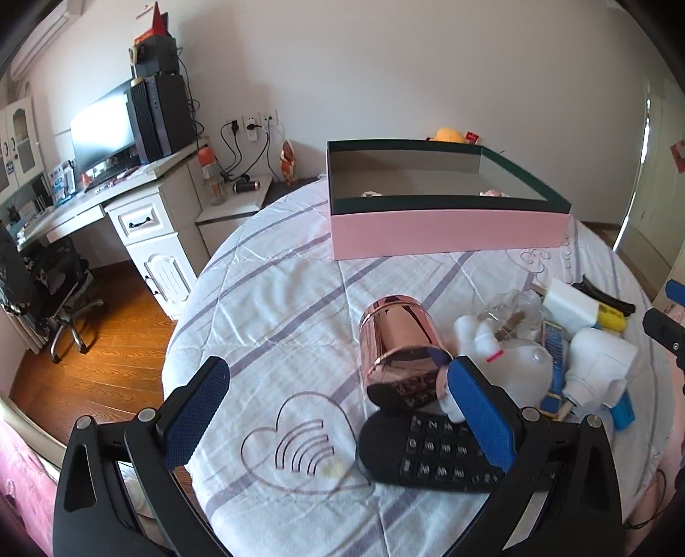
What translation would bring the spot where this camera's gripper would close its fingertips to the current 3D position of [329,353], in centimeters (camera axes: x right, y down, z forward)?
(-0.4, 1.1, 3.6)

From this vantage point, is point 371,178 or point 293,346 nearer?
point 293,346

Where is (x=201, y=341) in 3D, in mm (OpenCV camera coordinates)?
(-102, 45, 176)

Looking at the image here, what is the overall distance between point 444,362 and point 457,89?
1.486 m

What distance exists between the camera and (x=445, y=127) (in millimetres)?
1145

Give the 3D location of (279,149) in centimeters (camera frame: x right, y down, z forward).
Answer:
(-28.7, -66.3, 118.6)

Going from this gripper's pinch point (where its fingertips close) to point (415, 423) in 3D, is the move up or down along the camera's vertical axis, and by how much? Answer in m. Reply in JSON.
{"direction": "down", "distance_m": 0.036}

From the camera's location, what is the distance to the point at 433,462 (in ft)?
0.321

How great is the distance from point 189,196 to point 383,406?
110.9 centimetres

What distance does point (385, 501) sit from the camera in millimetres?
95

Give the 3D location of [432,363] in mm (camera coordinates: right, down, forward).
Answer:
(43, 37, 110)

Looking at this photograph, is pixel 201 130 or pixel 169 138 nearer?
pixel 169 138

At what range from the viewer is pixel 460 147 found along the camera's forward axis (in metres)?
0.380

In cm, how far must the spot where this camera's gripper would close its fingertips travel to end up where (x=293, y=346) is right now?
5.0

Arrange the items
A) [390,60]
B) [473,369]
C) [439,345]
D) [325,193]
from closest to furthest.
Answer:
[473,369] → [439,345] → [325,193] → [390,60]

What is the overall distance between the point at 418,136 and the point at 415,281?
128.6 centimetres

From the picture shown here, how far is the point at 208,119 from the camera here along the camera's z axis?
1.018m

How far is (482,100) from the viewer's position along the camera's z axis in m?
1.026

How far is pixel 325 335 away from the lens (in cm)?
17.7

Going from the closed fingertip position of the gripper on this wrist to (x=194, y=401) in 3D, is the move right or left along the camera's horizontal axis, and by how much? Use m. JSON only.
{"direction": "left", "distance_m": 0.049}

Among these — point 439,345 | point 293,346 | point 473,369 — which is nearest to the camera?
point 473,369

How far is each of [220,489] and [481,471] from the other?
13.6 cm

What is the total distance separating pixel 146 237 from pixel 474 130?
1687 mm

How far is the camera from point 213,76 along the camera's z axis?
0.874 m

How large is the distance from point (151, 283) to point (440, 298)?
47.41 inches

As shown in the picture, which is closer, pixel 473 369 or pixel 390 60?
pixel 473 369

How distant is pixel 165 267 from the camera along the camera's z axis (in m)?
0.933
